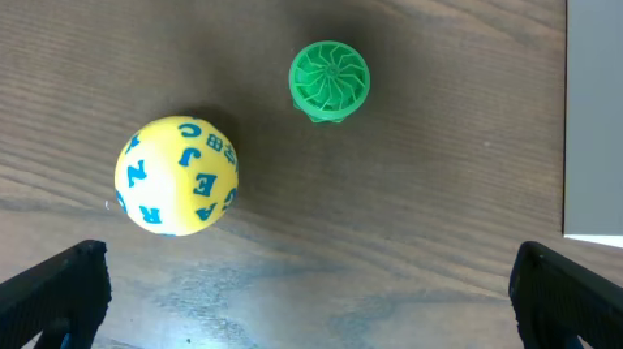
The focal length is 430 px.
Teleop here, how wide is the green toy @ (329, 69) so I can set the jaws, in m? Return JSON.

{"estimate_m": 0.050}

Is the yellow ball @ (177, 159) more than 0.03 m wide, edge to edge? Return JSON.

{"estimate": true}

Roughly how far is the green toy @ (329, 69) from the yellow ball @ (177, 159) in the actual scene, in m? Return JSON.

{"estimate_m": 0.109}

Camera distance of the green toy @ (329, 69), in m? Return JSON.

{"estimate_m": 0.267}

